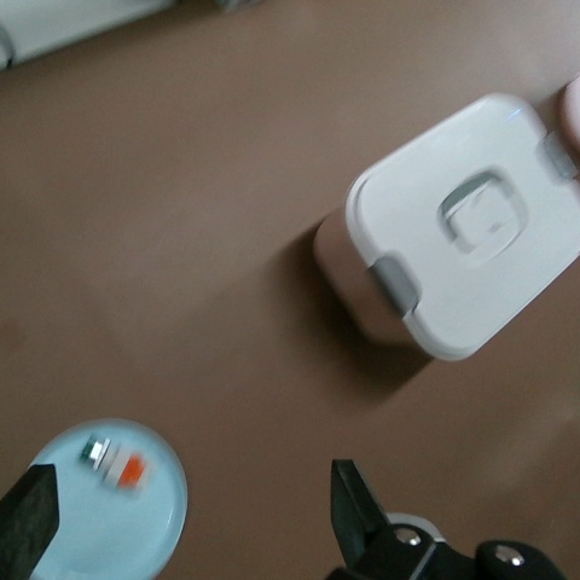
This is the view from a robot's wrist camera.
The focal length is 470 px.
- Distance of the blue plate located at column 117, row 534 from the lens, in mm?
= 516
- How far is the blue plate displaced sideways from the gripper fingers, in mm? Count right as positive.
= -113
